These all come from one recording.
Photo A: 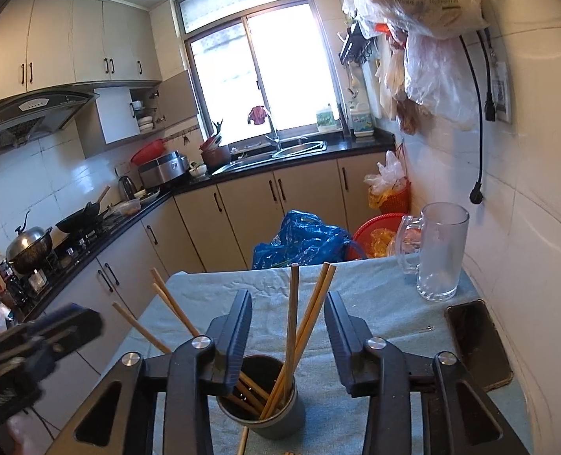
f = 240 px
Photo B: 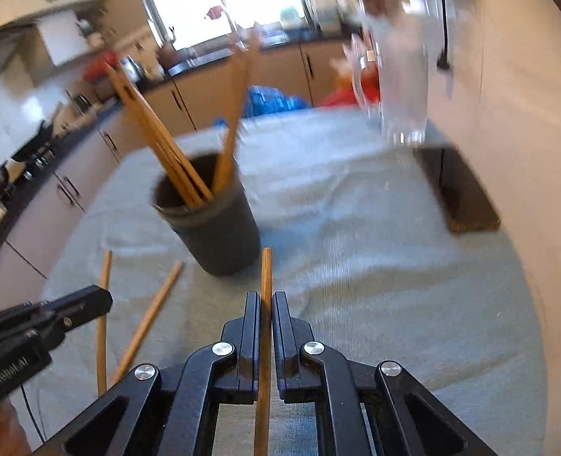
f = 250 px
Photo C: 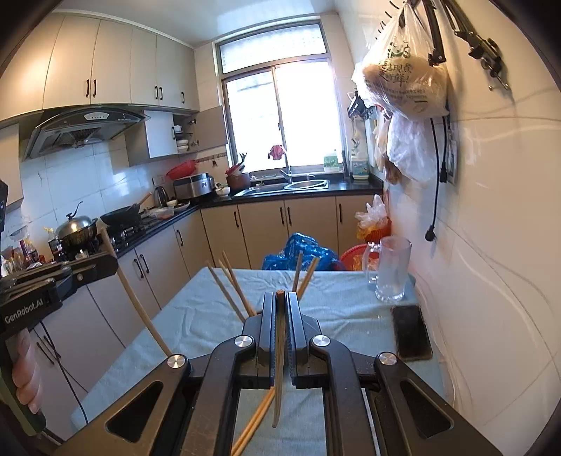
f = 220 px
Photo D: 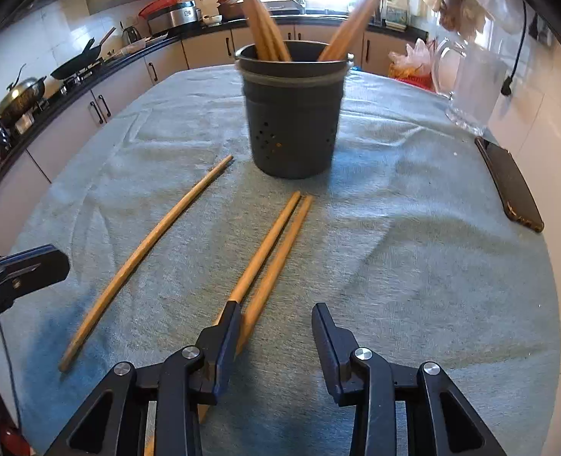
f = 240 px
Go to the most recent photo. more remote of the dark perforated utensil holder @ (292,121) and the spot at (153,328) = dark perforated utensil holder @ (292,121)
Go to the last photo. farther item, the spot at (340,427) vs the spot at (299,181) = spot at (299,181)
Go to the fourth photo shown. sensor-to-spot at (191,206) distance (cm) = 18.1
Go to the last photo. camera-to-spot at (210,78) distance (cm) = 38.0
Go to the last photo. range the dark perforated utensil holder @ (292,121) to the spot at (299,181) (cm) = 5.6
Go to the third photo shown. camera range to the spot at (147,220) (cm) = 142.7
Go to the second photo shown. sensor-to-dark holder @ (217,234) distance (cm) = 20.5
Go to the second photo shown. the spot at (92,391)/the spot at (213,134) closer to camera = spot at (92,391)
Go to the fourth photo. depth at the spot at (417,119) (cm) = 26.3
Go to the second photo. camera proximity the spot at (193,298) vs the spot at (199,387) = spot at (199,387)
